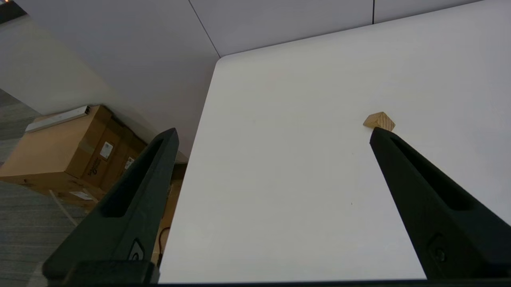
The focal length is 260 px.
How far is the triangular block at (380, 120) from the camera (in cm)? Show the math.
Real span: about 4.6 cm
Edge pixels: (366, 118), (394, 122)
Span in the image = sqrt((394 - 366)^2 + (122 - 118)^2) = 28 px
Depth = focal length * real span / span in the image = 260 * 4.6 / 28 = 42.7 cm
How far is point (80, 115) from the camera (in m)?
1.047
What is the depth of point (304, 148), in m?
0.472
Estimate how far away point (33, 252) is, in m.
1.565
